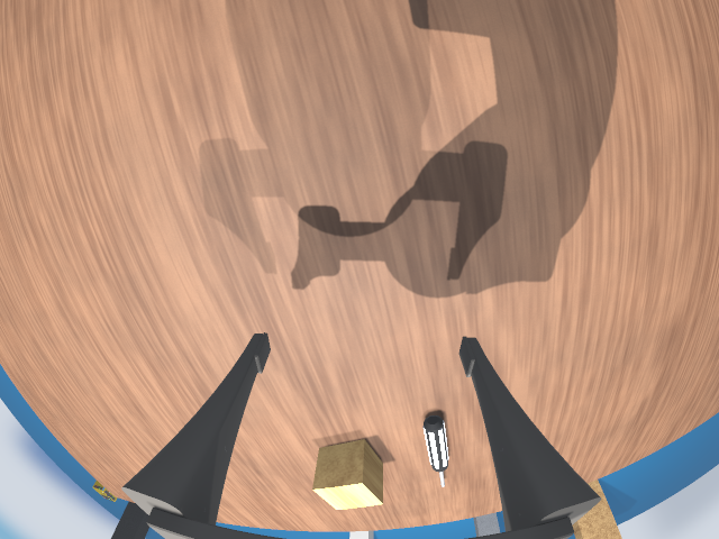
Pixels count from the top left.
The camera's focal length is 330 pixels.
Give me the range from the camera to the cube @ column 349, row 475. Report lengths in cm. A rough figure will do.
20
Camera-to-spot at column 572, row 416 range? Report lengths in cm. A rough figure will do.
22
Tell me how far into the scene the screwdriver @ column 436, row 444 sits, measured from the camera. Report lengths in cm. A rough figure will do.
21
At what distance from the camera does the spot at column 666, row 419 appear? Report lengths in cm. A rough figure will do.
23
Less than 20 cm from the camera: is that where the spot at column 193, row 149 is?
yes
